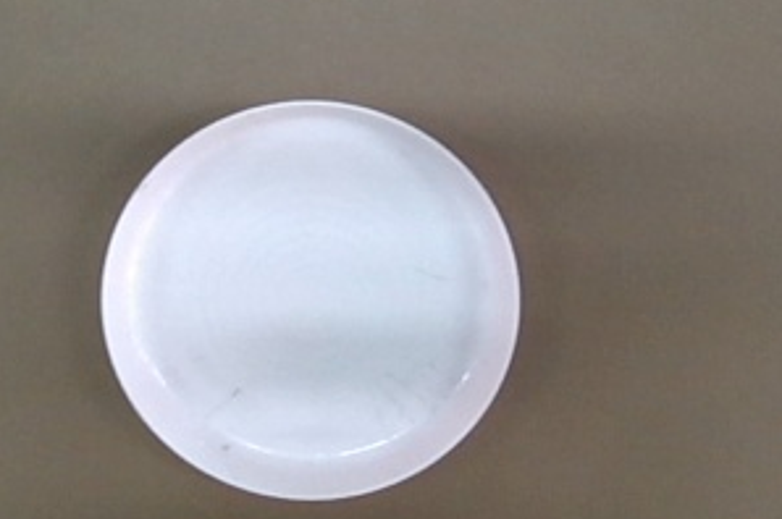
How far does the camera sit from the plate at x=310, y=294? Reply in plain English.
Roughly 18.4in from the viewpoint.
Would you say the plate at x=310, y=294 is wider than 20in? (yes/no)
No
